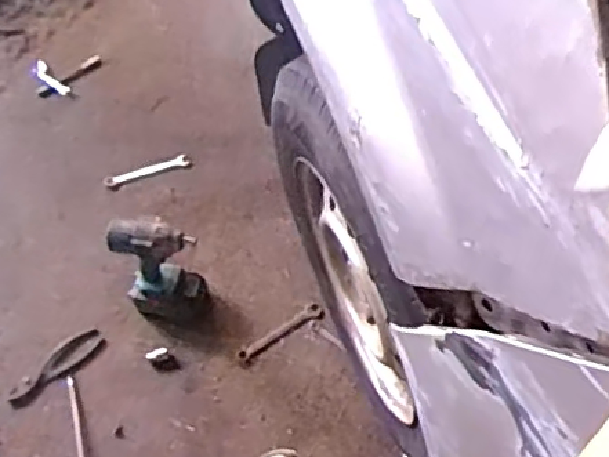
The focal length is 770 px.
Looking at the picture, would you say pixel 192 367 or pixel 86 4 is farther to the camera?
pixel 86 4

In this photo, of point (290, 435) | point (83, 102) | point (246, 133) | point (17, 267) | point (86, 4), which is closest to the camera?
point (290, 435)

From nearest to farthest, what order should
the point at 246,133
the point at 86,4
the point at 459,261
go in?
1. the point at 459,261
2. the point at 246,133
3. the point at 86,4

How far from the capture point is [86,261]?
160.9cm

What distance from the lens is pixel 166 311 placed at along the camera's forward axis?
4.936 ft

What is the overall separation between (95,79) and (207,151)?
453mm

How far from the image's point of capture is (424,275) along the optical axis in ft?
1.794

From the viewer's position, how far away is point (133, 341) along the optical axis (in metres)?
1.516

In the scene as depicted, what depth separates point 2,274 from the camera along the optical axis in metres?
1.624

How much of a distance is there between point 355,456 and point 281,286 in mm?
384

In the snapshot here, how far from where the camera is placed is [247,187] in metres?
1.764

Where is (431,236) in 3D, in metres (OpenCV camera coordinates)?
(0.089, 0.006, 0.532)

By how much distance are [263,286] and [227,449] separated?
34.1 cm

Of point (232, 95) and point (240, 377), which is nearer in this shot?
point (240, 377)

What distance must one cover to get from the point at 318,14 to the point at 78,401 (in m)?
1.062

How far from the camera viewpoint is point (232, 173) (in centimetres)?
178.8

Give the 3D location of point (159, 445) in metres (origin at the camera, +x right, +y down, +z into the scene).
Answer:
(-0.266, 0.398, 1.408)

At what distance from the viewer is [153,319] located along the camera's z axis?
4.998ft

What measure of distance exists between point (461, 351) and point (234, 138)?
134.9cm

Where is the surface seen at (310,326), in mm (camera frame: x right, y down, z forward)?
(11, 194, 1511)

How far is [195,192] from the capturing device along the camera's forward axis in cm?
177.2

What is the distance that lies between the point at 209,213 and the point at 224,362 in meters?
0.388

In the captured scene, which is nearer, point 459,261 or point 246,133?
point 459,261
